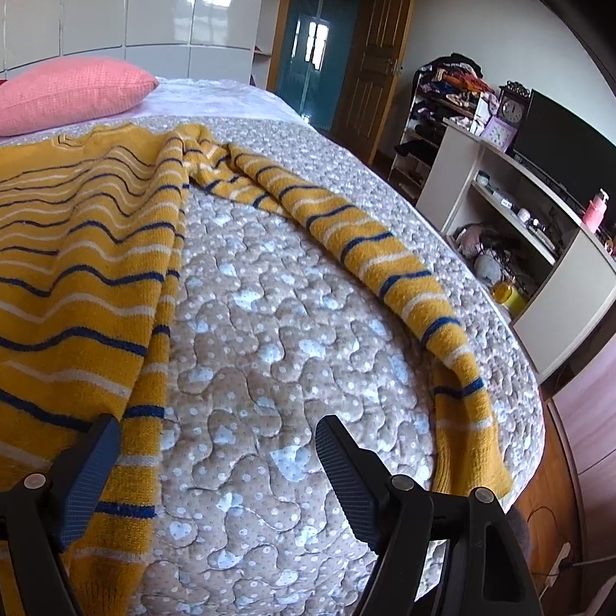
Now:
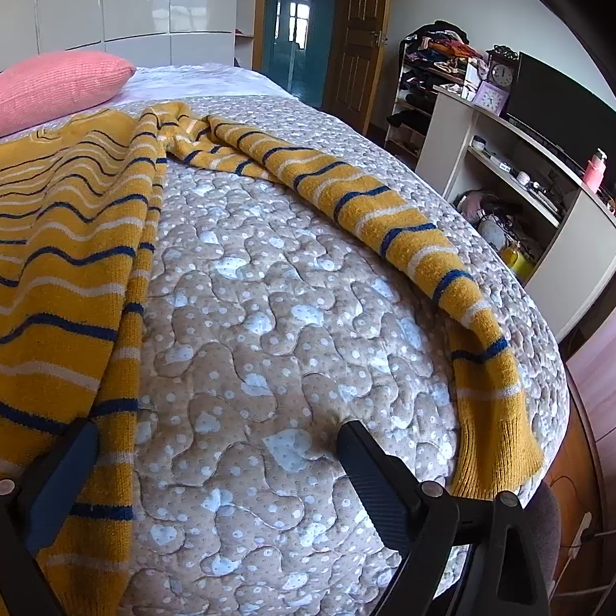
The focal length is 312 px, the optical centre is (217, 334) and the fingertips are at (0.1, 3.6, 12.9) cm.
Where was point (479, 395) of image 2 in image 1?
[456, 426]
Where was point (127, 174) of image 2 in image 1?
[155, 200]
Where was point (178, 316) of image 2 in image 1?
[199, 341]
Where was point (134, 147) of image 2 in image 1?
[162, 173]
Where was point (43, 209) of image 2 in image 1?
[74, 224]
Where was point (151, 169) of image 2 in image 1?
[177, 196]
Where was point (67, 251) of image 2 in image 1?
[100, 270]
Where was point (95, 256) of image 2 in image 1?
[127, 278]
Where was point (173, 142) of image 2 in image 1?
[196, 169]
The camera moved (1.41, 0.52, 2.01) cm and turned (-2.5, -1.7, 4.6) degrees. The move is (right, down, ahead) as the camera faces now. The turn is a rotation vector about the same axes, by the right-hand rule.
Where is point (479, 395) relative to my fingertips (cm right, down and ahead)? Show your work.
In image 1: (456, 426)
Lens distortion: too large to triangulate
Estimated depth ≈ 11.1 cm
Right of the camera ≈ 12.9 cm
Down from the camera ≈ 3.0 cm
Offset = (right, down, depth) - fingertips = (12.9, 3.0, 11.1) - (0.1, 3.6, 12.9) = (12.8, -0.6, -1.8) cm
If I closed now, would that point be between the fingertips? no
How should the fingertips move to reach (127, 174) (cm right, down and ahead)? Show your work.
In image 1: (155, 200)
Lens distortion: too large to triangulate
Estimated depth ≈ 17.9 cm
Right of the camera ≈ -5.9 cm
Down from the camera ≈ -10.5 cm
Offset = (right, down, depth) - fingertips = (-5.9, -10.5, 17.9) - (0.1, 3.6, 12.9) = (-6.0, -14.1, 5.0) cm
If I closed now, would that point be between the fingertips? no
